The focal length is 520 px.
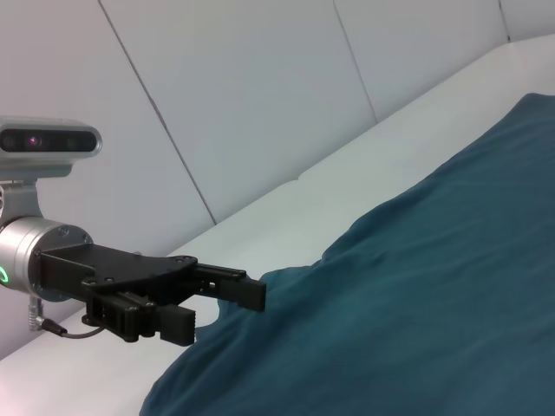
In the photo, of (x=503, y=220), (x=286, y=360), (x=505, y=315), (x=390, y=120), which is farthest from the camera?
(x=390, y=120)

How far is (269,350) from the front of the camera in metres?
0.46

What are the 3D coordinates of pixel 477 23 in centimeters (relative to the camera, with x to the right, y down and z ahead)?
(41.0, -39.3, 111.7)

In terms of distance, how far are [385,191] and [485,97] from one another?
30.4 centimetres

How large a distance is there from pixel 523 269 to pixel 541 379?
0.12 m

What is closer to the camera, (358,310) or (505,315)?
(505,315)

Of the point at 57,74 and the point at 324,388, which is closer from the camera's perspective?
the point at 324,388

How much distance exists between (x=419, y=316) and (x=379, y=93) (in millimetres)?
701

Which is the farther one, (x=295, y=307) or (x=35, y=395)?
(x=35, y=395)

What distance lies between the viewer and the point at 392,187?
0.70 m

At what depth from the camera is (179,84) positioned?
0.86 metres

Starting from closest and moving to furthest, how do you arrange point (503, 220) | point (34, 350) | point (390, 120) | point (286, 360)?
point (286, 360) < point (503, 220) < point (34, 350) < point (390, 120)

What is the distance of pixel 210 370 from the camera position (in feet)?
1.49

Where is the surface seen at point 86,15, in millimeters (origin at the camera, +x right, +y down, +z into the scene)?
(-287, -286, 776)

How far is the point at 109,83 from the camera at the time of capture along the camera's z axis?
2.649 ft

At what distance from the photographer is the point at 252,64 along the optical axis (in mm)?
907

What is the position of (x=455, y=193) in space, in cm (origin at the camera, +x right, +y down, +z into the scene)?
(19.4, -1.9, 59.0)

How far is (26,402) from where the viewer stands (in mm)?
600

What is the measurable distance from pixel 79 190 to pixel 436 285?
0.58 m

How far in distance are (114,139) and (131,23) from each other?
17.7cm

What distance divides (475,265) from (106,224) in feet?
1.93

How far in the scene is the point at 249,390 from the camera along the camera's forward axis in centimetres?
42.1

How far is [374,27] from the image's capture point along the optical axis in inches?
39.69
